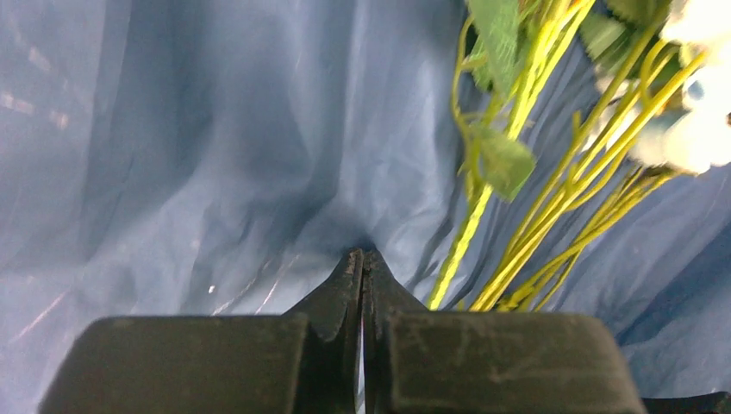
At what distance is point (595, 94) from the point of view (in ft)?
0.51

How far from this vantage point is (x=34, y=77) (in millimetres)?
81

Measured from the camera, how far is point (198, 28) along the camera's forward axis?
91 millimetres

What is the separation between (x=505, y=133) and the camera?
4.85 inches

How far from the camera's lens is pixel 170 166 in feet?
0.33

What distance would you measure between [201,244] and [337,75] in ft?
0.22

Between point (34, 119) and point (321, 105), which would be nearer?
point (34, 119)

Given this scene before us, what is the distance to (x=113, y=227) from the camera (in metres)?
0.10

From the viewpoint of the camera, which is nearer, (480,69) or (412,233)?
(480,69)

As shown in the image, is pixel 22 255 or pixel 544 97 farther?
pixel 544 97

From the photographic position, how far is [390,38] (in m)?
0.11

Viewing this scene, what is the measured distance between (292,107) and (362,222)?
49 mm

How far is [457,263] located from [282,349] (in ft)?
0.44

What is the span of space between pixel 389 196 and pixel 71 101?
0.313 ft

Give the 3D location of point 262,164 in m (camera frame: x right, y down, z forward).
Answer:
(-0.031, -0.014, 0.112)

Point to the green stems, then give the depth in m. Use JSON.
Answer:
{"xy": [536, 228], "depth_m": 0.168}

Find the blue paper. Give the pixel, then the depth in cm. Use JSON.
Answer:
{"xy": [215, 155], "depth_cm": 10.5}

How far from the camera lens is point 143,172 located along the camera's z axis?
0.10 meters

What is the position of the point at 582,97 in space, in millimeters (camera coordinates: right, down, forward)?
(92, -47, 156)
